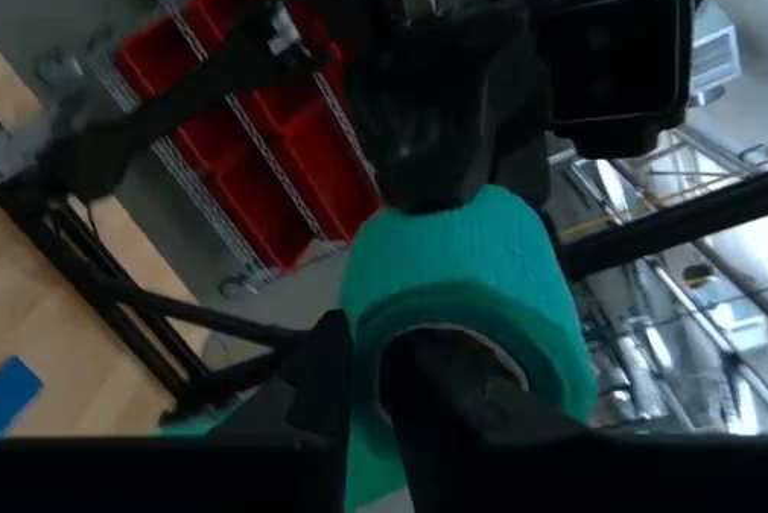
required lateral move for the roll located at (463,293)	Right.
